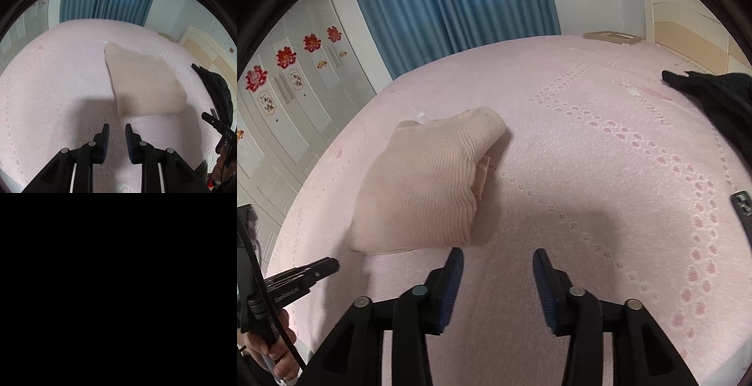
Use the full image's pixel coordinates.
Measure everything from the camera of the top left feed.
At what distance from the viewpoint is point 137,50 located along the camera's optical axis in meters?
0.41

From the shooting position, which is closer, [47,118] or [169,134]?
[47,118]

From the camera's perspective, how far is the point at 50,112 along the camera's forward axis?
171mm

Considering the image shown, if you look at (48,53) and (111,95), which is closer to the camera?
(111,95)

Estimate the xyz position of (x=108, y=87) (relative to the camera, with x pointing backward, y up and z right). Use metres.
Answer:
(-0.235, 0.039, -0.021)

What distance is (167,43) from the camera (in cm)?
76.3

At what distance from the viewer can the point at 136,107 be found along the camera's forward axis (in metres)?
0.18

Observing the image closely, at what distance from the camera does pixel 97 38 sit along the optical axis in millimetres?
420

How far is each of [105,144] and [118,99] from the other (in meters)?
0.11

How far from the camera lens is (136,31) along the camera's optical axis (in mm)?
692

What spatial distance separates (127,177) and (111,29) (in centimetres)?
87.6

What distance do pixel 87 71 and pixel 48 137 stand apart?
0.21 metres

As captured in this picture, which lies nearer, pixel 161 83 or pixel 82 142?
pixel 82 142

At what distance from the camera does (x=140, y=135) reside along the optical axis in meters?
0.18

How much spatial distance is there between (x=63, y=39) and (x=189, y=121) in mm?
732

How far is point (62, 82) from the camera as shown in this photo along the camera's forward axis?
0.724ft

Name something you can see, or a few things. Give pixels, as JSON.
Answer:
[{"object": "black puffy jacket", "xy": [216, 89]}]

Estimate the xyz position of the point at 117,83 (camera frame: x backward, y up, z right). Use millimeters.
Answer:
(-199, 44, 2)
